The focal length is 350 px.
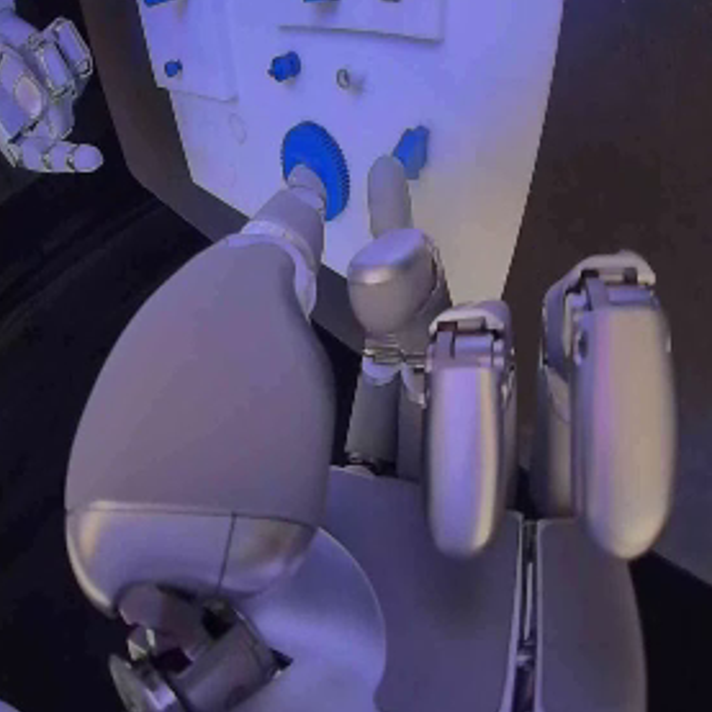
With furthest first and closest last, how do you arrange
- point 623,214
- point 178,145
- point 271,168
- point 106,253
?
point 106,253
point 178,145
point 271,168
point 623,214

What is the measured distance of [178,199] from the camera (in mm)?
484

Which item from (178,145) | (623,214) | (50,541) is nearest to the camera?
(623,214)

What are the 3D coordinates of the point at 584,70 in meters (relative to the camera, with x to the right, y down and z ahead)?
(0.095, -0.086, 0.105)

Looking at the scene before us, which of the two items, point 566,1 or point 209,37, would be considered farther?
point 209,37

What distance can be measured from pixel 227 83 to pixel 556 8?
24.0 cm

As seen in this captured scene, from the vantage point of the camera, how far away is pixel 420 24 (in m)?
0.13

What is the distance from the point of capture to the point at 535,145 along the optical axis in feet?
0.45

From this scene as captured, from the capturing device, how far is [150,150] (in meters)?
0.46

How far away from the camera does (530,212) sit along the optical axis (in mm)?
159

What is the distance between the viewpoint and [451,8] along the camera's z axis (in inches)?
4.76

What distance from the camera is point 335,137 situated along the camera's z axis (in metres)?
0.21

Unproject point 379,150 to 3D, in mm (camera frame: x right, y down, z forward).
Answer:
(15, -98, 196)

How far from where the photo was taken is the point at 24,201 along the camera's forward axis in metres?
0.83

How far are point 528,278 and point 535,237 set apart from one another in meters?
0.02

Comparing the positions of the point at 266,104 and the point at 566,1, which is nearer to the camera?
the point at 566,1

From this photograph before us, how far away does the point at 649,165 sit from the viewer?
10.9 centimetres

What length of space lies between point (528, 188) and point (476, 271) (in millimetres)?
58

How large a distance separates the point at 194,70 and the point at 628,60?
0.31 metres

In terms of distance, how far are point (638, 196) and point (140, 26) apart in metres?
0.49

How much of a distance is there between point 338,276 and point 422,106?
16.2cm

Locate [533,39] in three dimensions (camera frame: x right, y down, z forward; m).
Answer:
(0.076, -0.100, 0.110)

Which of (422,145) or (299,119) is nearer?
(422,145)
